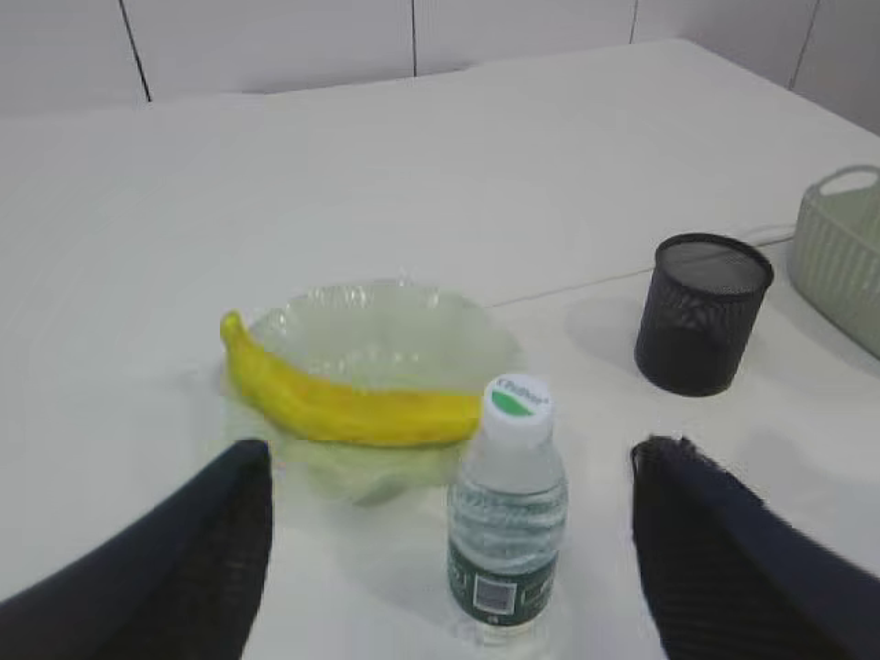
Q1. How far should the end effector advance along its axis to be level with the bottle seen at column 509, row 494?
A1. Roughly 15.6 cm.

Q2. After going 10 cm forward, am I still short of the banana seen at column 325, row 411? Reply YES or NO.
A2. YES.

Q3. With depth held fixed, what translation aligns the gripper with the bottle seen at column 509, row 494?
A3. 2.7 cm right, then 11.7 cm down.

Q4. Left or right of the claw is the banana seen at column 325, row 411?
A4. Left.

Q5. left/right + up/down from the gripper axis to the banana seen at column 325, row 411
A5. 8.6 cm left, then 16.7 cm down.

